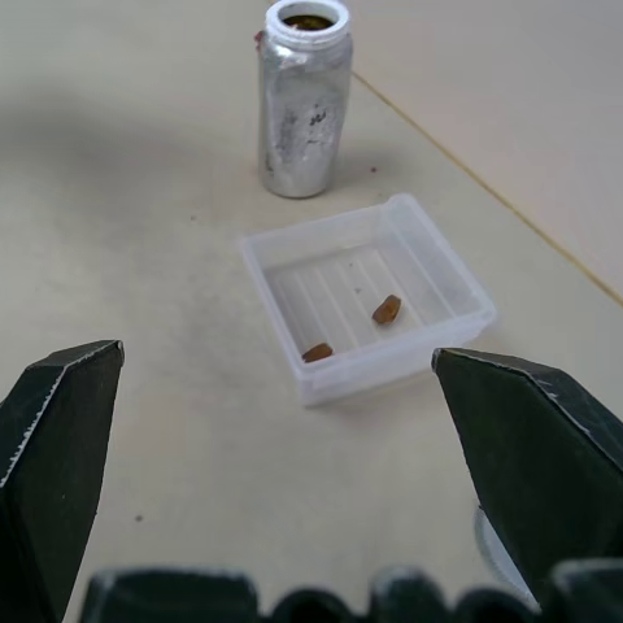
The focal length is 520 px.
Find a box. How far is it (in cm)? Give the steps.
Location: (322, 273)
Edges: (274, 326), (459, 257)
Size in pixels = √((459 - 274)² + (326 - 257)²) = 197 px
Real size ≈ 11.5 cm
Depth = focal length · real size / size in pixels = 520 · 11.5 / 197 = 30.4 cm
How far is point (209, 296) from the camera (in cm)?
30.2
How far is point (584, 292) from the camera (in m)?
0.29
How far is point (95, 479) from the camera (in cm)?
8.7
